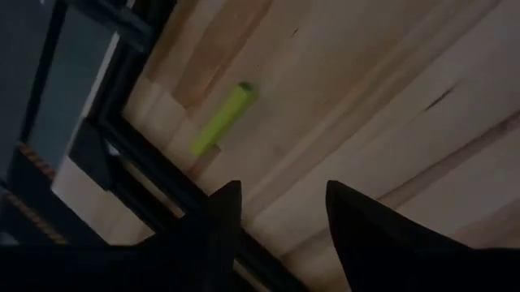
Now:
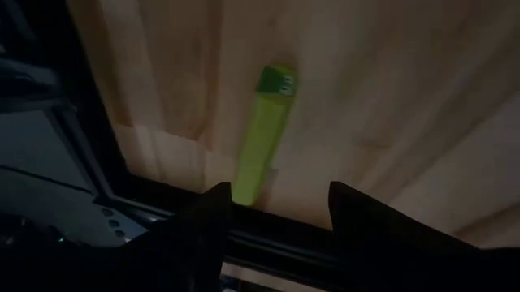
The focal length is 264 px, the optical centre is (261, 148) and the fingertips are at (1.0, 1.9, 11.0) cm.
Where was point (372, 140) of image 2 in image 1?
[280, 147]
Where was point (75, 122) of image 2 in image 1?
[131, 57]
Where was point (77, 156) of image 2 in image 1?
[108, 80]
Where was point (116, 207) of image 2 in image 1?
[99, 129]
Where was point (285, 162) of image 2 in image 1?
[228, 145]
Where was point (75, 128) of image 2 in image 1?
[126, 62]
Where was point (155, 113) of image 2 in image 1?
[173, 81]
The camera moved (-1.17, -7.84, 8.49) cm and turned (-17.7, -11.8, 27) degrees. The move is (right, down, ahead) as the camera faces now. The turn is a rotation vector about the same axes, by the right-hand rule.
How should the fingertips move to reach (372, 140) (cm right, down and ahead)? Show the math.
Same point in image 1: (280, 147)
Lens distortion: small
With the camera's turn undone = (280, 147) rotated by (17.7, 11.8, -27) degrees = (314, 41)
Shift in y = 41 - 140 = -99 px
Pixels from centre = 41 - 148 = -107 px
Depth = (focal length × move down - pixels from centre × move ahead) / shift = (264 × (-7.84) - (-107) × 8.49) / (-99) = (-2069.76 - (-908.43)) / (-99) = -1161.33 / (-99) = 11.7 cm
Right of the camera = (x - centre x) × depth / focal length = (372 - 261) × 11.7 / 264 = 4.9 cm
Down from the camera = (y - centre y) × depth / focal length = (140 - 148) × 11.7 / 264 = -0.4 cm
Offset = (right, down, depth) - fingertips = (4.9, -0.4, 11.7) - (1.0, 1.9, 11.0) = (3.9, -2.3, 0.7) cm
Between the fingers? no
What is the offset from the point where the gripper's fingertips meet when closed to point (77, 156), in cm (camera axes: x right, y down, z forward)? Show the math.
Same point in image 1: (108, 80)
Lens distortion: small
With the camera's turn undone = (108, 80) rotated by (17.7, 11.8, -27) degrees = (131, 66)
Shift in y = 66 - 156 = -90 px
Pixels from centre = 66 - 148 = -82 px
Depth = (focal length × move down - pixels from centre × move ahead) / shift = (264 × (-7.84) - (-82) × 8.49) / (-90) = (-2069.76 - (-696.18)) / (-90) = -1373.58 / (-90) = 15.3 cm
Right of the camera ≈ -10.9 cm
Down from the camera ≈ 0.5 cm
Offset = (right, down, depth) - fingertips = (-10.9, 0.5, 15.3) - (1.0, 1.9, 11.0) = (-11.9, -1.4, 4.3) cm
Between the fingers? no
